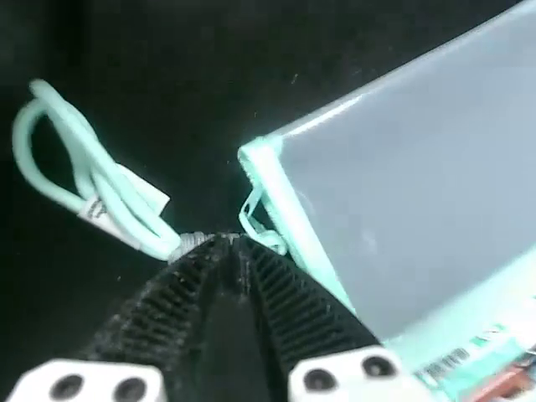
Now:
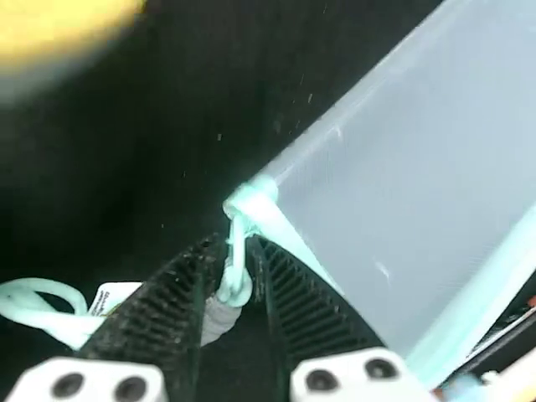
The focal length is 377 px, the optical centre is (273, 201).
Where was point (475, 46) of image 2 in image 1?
out of view
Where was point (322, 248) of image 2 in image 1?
[400, 192]
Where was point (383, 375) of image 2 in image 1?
on the gripper
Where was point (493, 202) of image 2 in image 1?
out of view
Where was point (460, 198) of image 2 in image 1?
out of view
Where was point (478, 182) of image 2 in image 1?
out of view
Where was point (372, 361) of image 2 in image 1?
on the gripper
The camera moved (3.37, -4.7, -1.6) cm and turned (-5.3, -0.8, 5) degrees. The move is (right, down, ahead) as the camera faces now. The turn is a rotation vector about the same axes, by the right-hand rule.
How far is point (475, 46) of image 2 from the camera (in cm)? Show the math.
In image 1: out of view, so can't triangulate
Depth by eye ≈ 19.1 cm
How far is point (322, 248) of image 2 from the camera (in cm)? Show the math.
In image 1: (400, 192)
Lens distortion: small
Corrected for the turn = (400, 192) rotated by (5.3, 0.8, -5) degrees = (404, 145)
Shift in y = 145 - 248 = -103 px
Pixels from centre = 145 - 201 = -56 px
Depth = (focal length · move down - pixels from centre · move ahead) / shift = (377 · (-4.7) - (-56) · (-1.6)) / (-103) = (-1771.9 - 89.6) / (-103) = -1861.5 / (-103) = 18.1 cm
